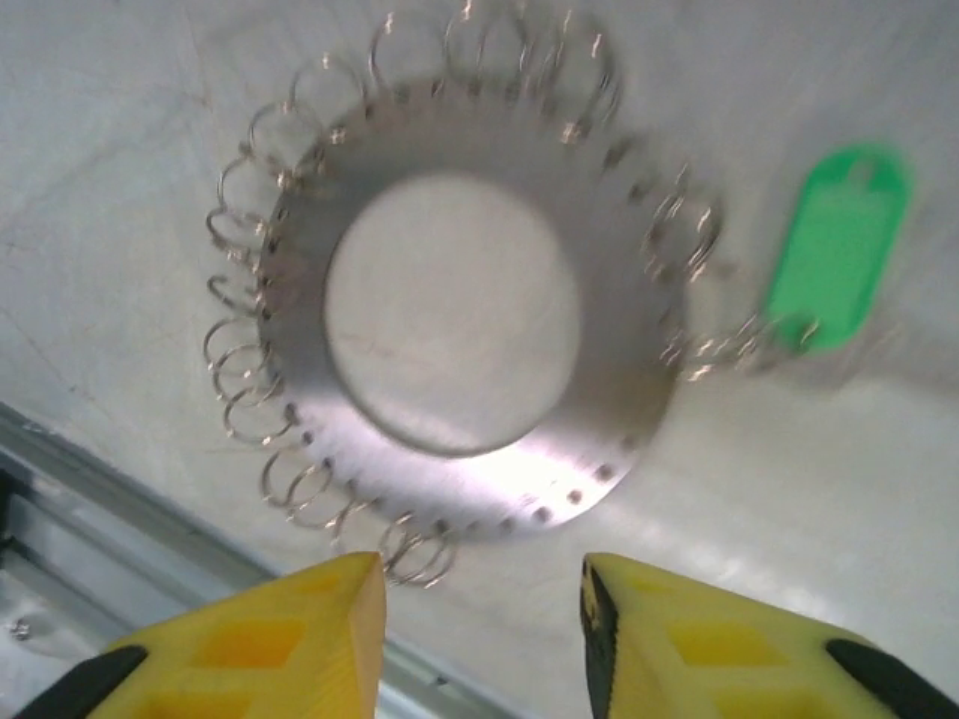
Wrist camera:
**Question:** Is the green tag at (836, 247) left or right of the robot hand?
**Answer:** right

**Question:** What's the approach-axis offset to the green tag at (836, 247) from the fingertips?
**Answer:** 7.0cm

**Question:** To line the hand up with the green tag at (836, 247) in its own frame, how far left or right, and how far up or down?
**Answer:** right 8.5cm and up 3.5cm

